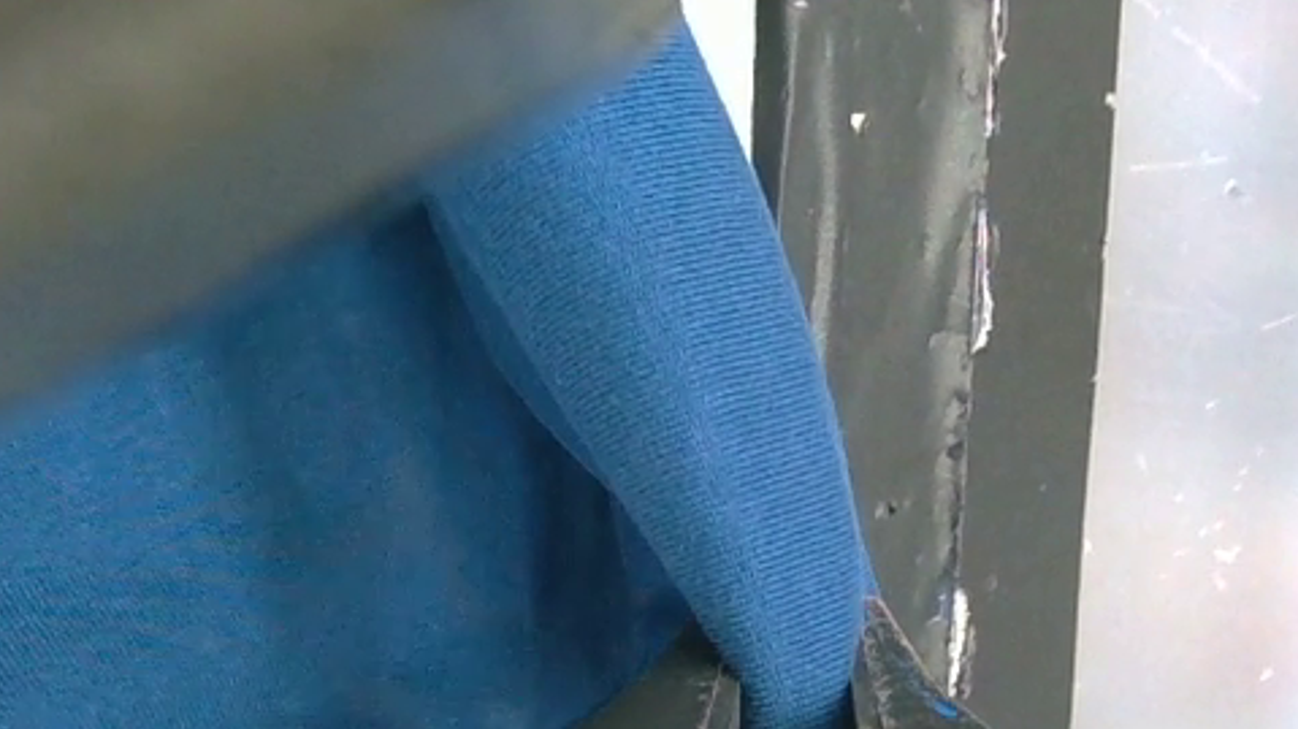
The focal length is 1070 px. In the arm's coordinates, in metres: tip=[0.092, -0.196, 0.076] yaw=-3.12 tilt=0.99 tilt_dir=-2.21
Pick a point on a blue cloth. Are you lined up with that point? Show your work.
Blue cloth: at (378, 524)
Where the gripper would land if it went straight down: (608, 540)
Gap right in the image ~ -0.039 m
Gap up in the image ~ 0.007 m
Image right, in the arm's axes = (cos(yaw), sin(yaw)) = (cos(-3.12), sin(-3.12)) = (-1.000, -0.022)
Image up, in the arm's axes = (-sin(yaw), cos(yaw)) = (0.022, -1.000)
Move = gap right * image right + gap up * image up = -0.039 * (-1.000, -0.022) + 0.007 * (0.022, -1.000) = (0.039, -0.006) m
Goal = tip + move = (0.092, -0.196) + (0.039, -0.006) = (0.131, -0.202) m
Distance to move = sqrt(0.039**2 + (-0.006)**2) = 0.039 m
Lined up (within 0.02 m)? 0.039 >= 0.02, so no
